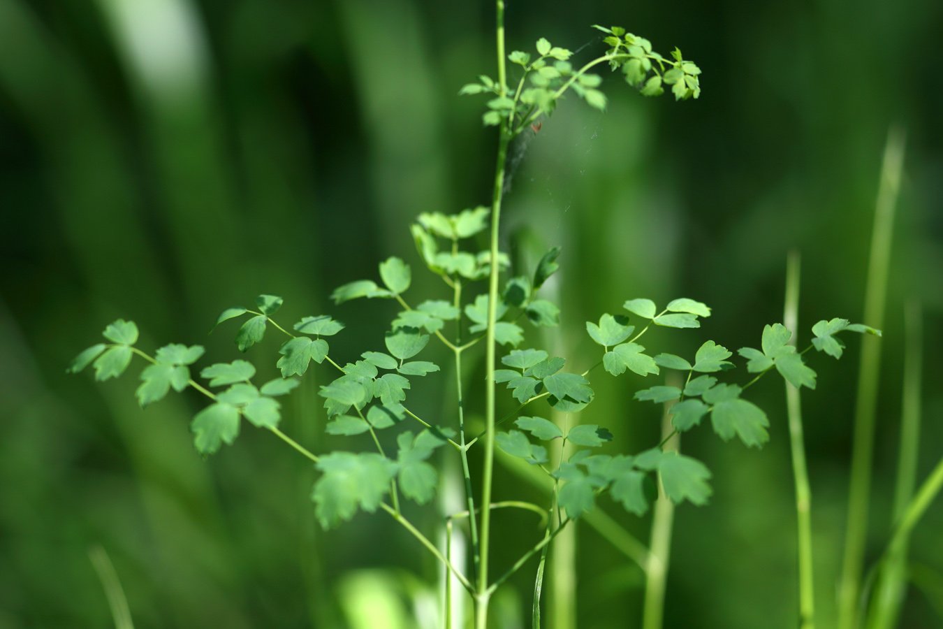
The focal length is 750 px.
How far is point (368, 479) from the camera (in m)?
0.172
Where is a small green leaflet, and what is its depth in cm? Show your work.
Position in the image: (350, 486)
Edge pixels: (315, 509), (388, 459)
Size in pixels = √((388 − 315)² + (509 − 459)²) = 88 px
Real size ≈ 2.0 cm
Distance from the camera = focal length × real size ÷ size in pixels = 750 × 2.0 ÷ 88 = 17.0 cm
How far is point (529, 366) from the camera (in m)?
0.219
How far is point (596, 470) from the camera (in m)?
0.185
